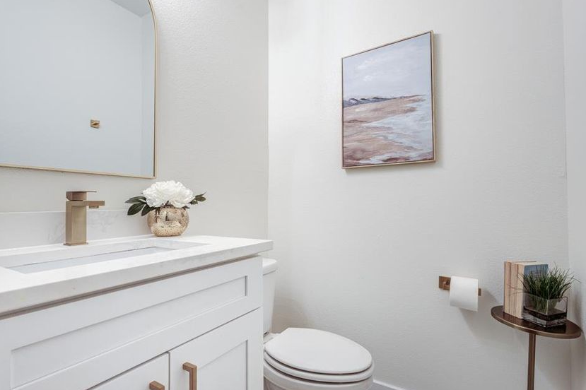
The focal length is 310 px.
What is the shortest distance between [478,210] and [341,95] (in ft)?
2.86

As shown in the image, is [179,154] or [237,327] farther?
[179,154]

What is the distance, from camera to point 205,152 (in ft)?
4.92

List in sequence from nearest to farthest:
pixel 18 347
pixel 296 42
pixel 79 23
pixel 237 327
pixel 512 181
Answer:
pixel 18 347 < pixel 237 327 < pixel 79 23 < pixel 512 181 < pixel 296 42

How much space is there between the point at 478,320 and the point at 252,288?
1001mm

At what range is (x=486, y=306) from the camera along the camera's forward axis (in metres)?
1.29

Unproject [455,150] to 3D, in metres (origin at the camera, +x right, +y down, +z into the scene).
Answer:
(0.72, -0.19, 1.37)

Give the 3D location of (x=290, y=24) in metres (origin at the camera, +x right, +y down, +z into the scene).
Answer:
(-0.02, -1.02, 1.87)

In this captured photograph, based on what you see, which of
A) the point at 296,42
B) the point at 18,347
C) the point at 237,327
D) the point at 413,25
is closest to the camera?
the point at 18,347

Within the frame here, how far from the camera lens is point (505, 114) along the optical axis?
1.27 metres

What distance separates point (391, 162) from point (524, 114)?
54 cm

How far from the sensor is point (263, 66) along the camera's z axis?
191 centimetres

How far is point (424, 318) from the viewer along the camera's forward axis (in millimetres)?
1428

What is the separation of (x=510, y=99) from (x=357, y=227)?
854 millimetres

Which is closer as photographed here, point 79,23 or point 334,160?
point 79,23

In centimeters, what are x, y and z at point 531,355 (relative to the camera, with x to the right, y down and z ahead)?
(84, 56, 109)

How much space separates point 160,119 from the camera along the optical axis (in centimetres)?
130

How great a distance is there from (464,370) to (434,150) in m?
0.96

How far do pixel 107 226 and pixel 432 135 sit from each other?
4.46 ft

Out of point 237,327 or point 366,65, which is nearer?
point 237,327

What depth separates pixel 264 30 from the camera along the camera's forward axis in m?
1.91

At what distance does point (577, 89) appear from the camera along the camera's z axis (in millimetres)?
1051

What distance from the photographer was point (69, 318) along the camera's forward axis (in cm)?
53
